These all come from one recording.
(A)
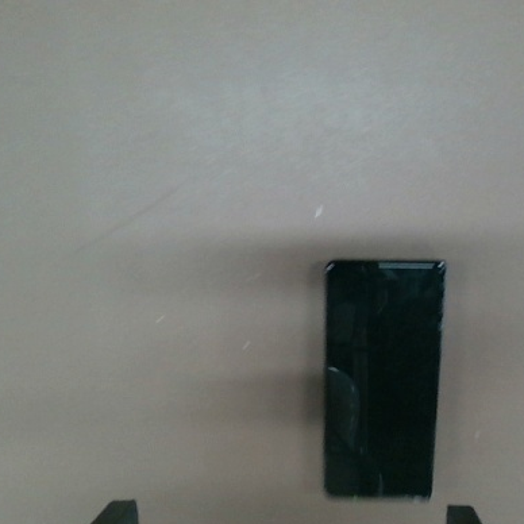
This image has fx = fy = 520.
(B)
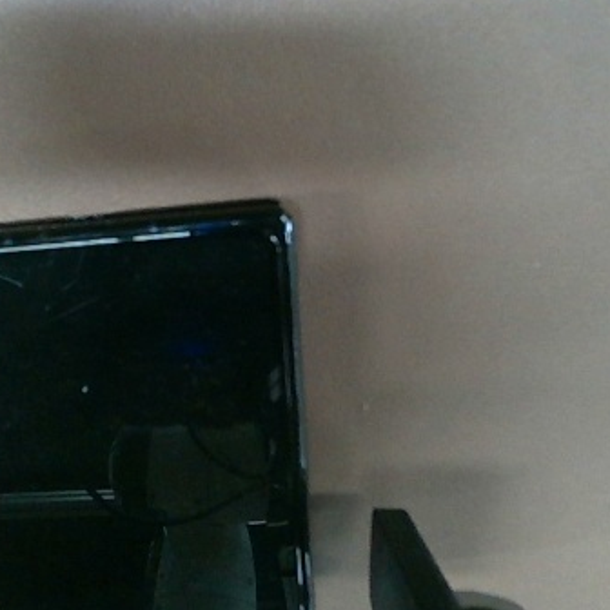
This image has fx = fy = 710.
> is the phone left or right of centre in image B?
left
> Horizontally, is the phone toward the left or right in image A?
right
